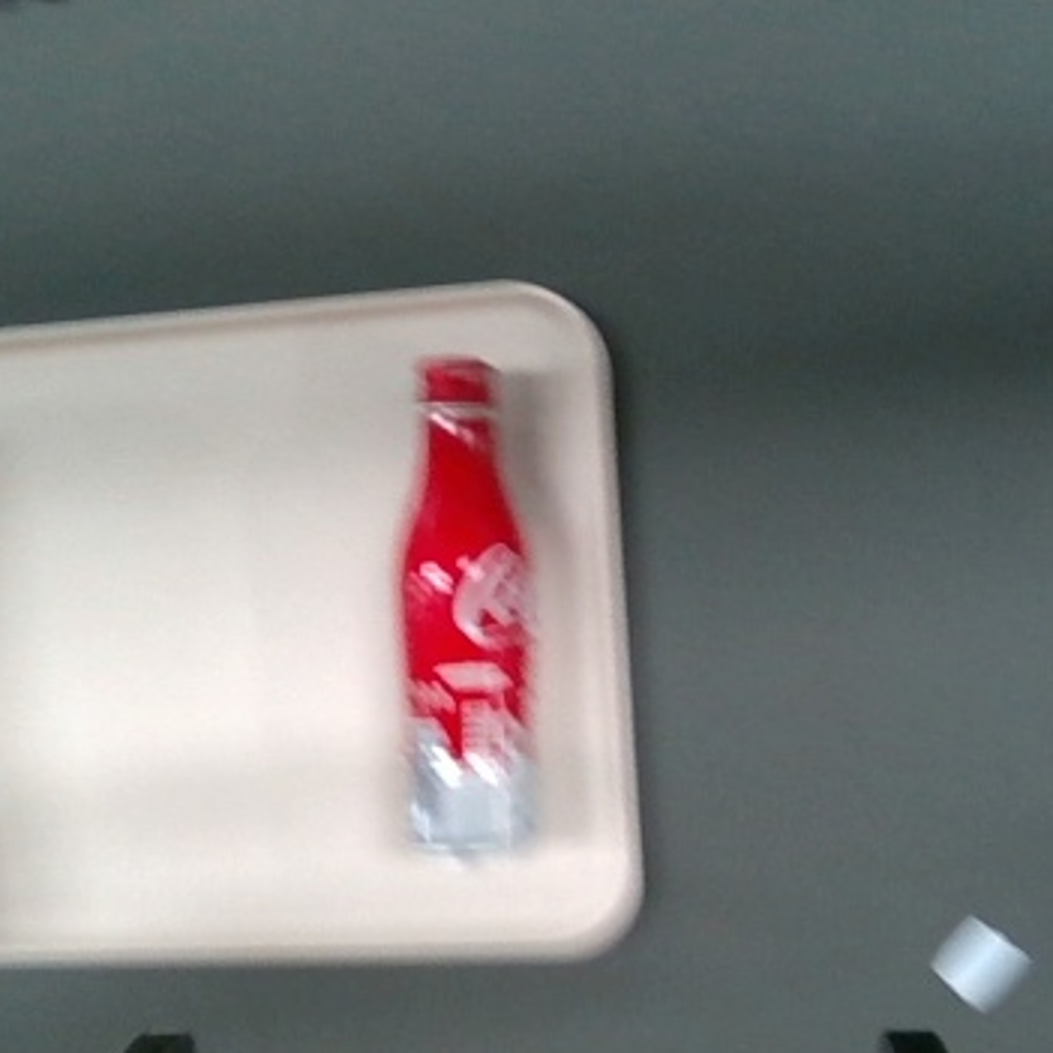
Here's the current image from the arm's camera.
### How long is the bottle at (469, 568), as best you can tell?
19.3 cm

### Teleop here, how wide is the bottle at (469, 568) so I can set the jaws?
5.0 cm

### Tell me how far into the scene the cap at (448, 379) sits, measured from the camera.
43.9 cm

